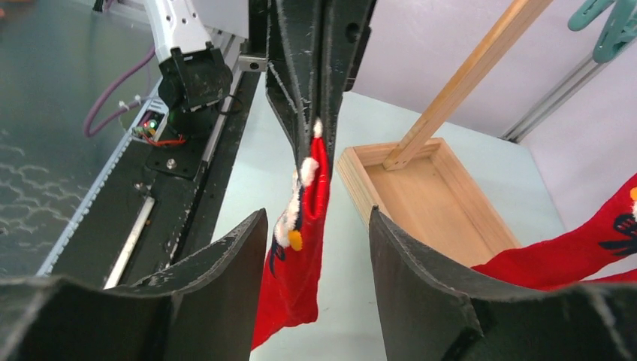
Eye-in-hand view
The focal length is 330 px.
Question: Is the direct distance between the teal clip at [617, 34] and the gripper's fingertips over 17 inches? True or false?
Answer: False

Question: From the red sock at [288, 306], is the teal clip down or up in the frame?
Answer: Up

Question: which way should the gripper go, right or left, to give the red sock more room?
Answer: Right

